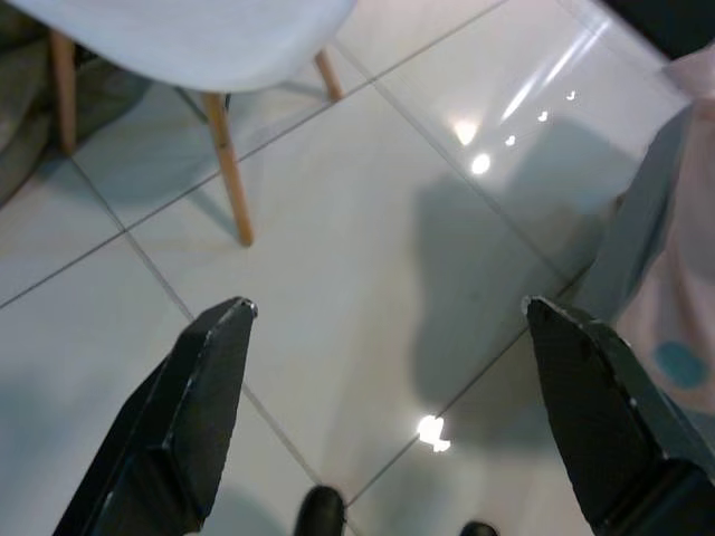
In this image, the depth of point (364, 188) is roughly 89 centimetres.
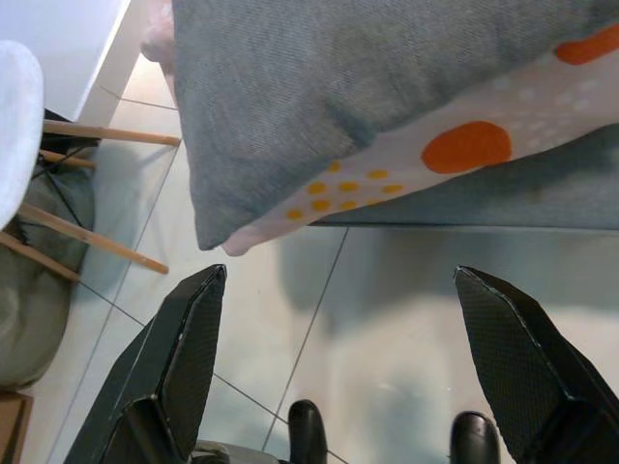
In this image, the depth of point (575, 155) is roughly 27 centimetres.
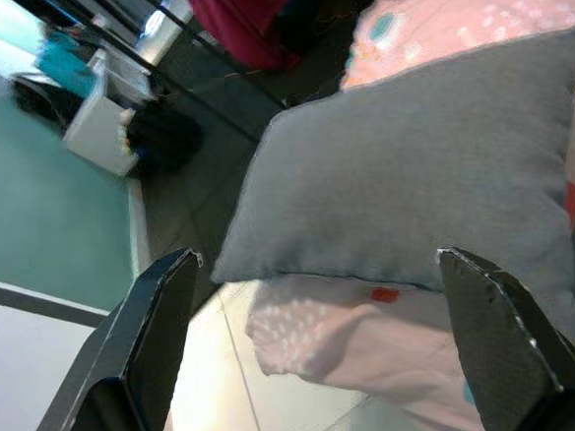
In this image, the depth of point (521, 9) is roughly 48 centimetres.
